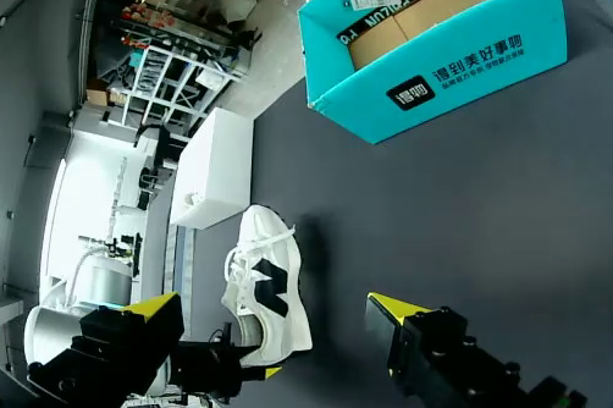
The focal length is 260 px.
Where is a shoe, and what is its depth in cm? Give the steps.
Position in the image: (263, 264)
Edge pixels: (224, 290), (298, 280)
Size in the image = √((298 − 224)² + (290 − 280)²) = 75 px
True size ≈ 12.5 cm
Depth = focal length × true size ÷ size in the image = 260 × 12.5 ÷ 75 = 43.3 cm
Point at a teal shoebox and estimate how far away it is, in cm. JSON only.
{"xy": [431, 55], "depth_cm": 21.8}
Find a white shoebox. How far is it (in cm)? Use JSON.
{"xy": [211, 193], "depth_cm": 66.4}
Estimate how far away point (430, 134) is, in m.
0.33
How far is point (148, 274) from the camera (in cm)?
203.9
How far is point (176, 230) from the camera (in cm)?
143.6
